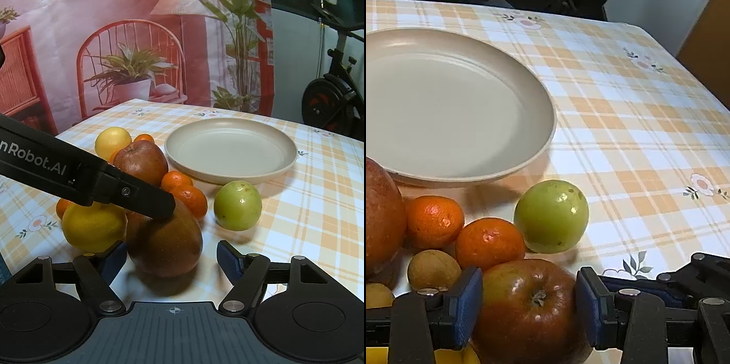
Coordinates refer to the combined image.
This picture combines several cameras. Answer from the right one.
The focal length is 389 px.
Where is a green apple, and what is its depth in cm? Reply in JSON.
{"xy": [552, 215], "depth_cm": 22.7}
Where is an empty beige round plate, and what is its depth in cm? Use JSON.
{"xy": [432, 103], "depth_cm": 31.0}
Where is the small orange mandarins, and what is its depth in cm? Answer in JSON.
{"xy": [490, 243], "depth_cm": 20.3}
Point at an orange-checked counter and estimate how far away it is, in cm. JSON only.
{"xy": [639, 124], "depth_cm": 40.2}
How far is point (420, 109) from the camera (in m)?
0.301
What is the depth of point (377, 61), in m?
0.318
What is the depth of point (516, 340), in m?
0.143
